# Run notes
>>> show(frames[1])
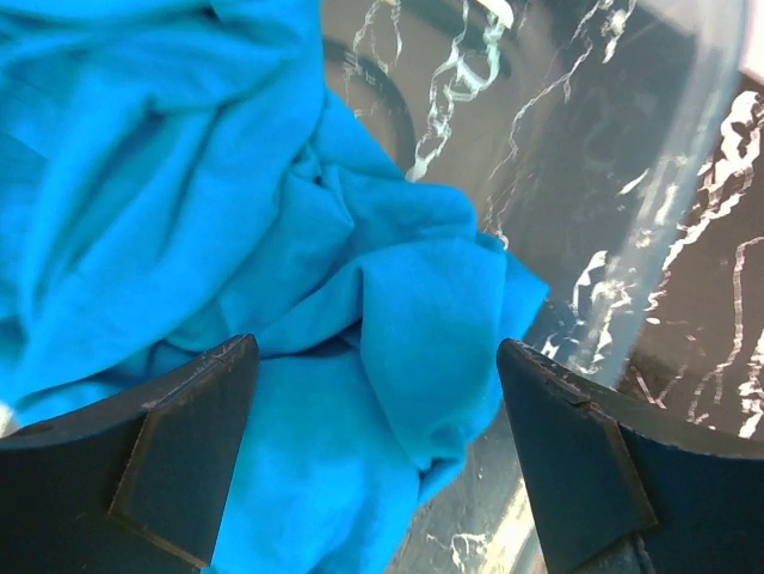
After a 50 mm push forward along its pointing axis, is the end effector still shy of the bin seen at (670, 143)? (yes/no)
yes
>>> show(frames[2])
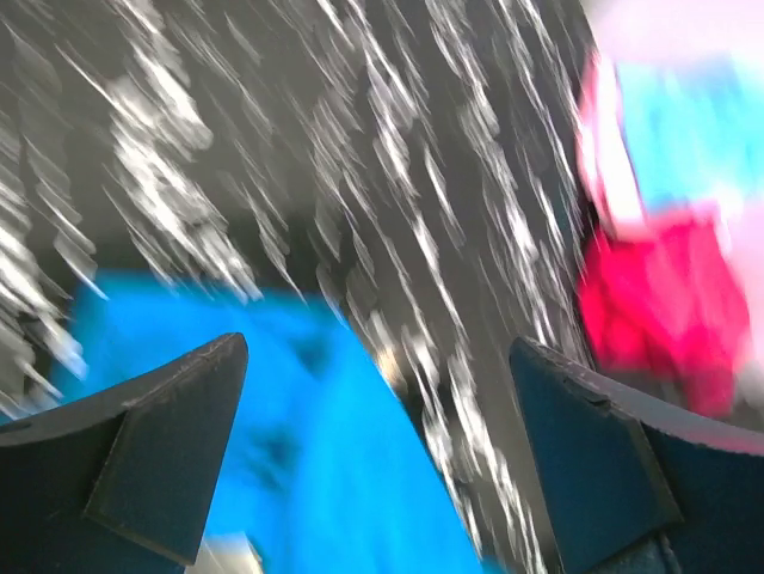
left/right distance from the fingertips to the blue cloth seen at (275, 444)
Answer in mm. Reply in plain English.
71 mm to the left, roughly.
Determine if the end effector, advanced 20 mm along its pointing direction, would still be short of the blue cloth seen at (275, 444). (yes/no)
yes
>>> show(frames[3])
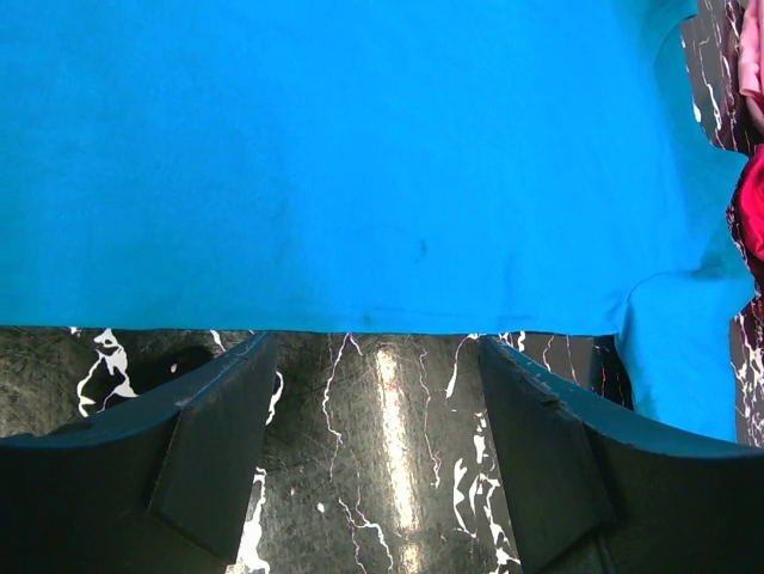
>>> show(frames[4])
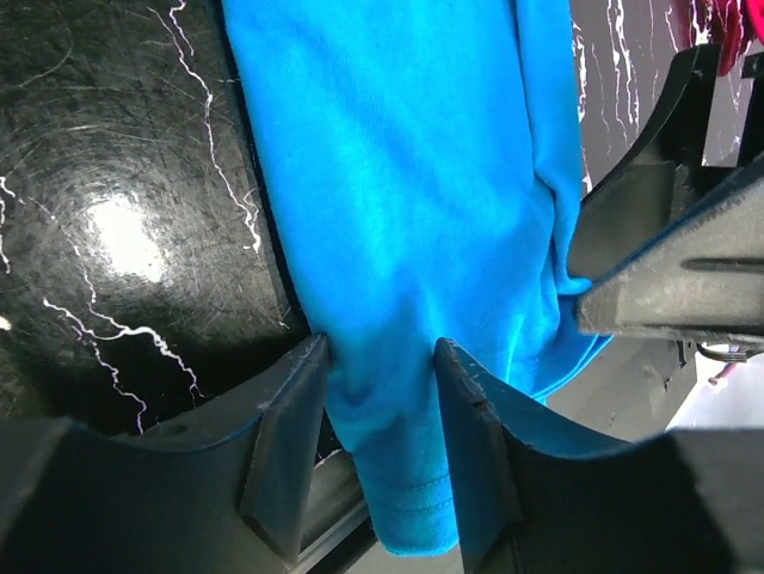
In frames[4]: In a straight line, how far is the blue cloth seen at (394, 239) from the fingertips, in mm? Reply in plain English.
Looks like 37 mm.
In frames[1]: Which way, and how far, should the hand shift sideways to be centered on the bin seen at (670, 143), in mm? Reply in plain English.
I'd say 153 mm to the right.
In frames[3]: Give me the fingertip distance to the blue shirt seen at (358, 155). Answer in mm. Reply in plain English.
Close to 126 mm.
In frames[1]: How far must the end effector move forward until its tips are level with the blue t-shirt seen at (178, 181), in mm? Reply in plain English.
About 50 mm, forward only.
